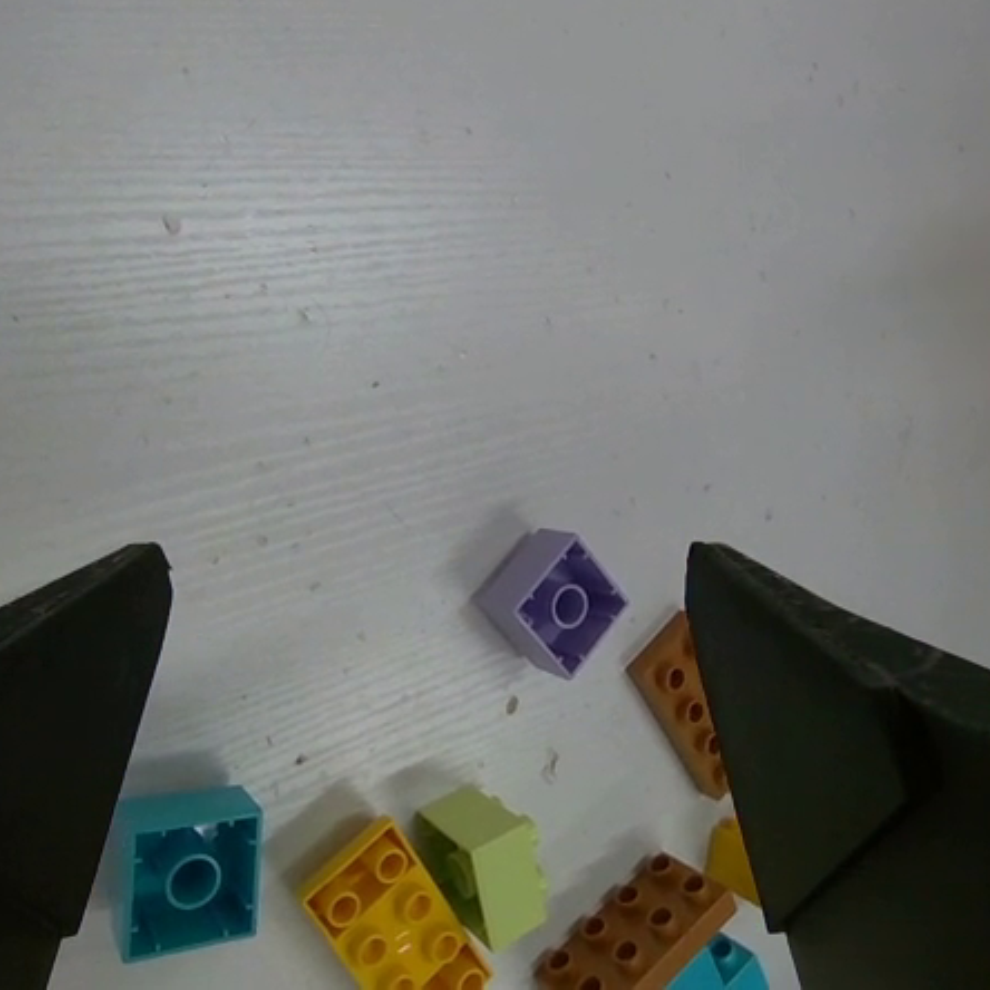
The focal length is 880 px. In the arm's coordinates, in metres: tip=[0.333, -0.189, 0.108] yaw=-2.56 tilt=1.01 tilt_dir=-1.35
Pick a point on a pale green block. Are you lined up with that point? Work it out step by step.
Pale green block: at (476, 843)
Going straight down, the gripper lands at: (257, 536)
Offset right in the picture ~ 0.053 m
Offset up in the picture ~ -0.085 m
Picture right, in the arm's axes = (cos(yaw), sin(yaw)) = (cos(-2.56), sin(-2.56)) = (-0.836, -0.549)
Picture up, in the arm's axes = (-sin(yaw), cos(yaw)) = (0.549, -0.836)
Move = offset right * picture right + offset up * picture up = 0.053 * (-0.836, -0.549) + (-0.085) * (0.549, -0.836) = (-0.091, 0.042) m
New position = tip + move = (0.333, -0.189) + (-0.091, 0.042) = (0.242, -0.147) m
Length of the move = sqrt((-0.091)**2 + 0.042**2) = 0.100 m
Lined up (within 0.02 m)? 0.100 >= 0.02, so no
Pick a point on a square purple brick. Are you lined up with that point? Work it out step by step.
Square purple brick: at (549, 598)
Going straight down, the gripper lands at: (257, 536)
Offset right in the picture ~ 0.081 m
Offset up in the picture ~ -0.021 m
Picture right, in the arm's axes = (cos(yaw), sin(yaw)) = (cos(-2.56), sin(-2.56)) = (-0.836, -0.549)
Picture up, in the arm's axes = (-sin(yaw), cos(yaw)) = (0.549, -0.836)
Move = offset right * picture right + offset up * picture up = 0.081 * (-0.836, -0.549) + (-0.021) * (0.549, -0.836) = (-0.079, -0.027) m
New position = tip + move = (0.333, -0.189) + (-0.079, -0.027) = (0.254, -0.216) m
Length of the move = sqrt((-0.079)**2 + (-0.027)**2) = 0.083 m
Lined up (within 0.02 m)? 0.083 >= 0.02, so no
